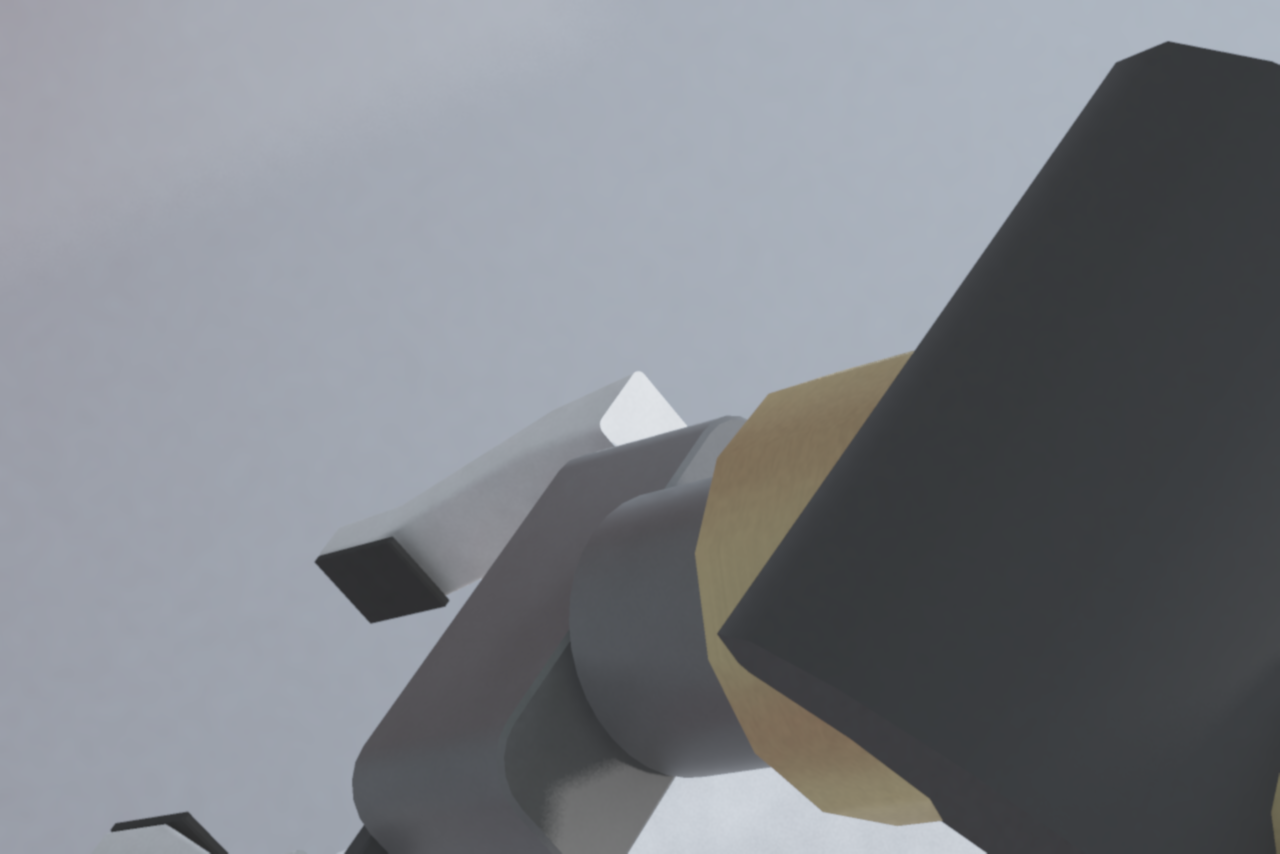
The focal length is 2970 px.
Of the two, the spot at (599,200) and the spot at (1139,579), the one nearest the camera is the spot at (1139,579).
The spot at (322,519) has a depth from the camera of 5.4 ft.
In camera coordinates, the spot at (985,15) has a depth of 5.6 ft.
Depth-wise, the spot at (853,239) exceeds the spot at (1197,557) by 4.2 ft.
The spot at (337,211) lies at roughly 5.5 ft from the camera.
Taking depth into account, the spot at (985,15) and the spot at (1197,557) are 4.3 ft apart.
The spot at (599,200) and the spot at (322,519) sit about 0.8 ft from each other.
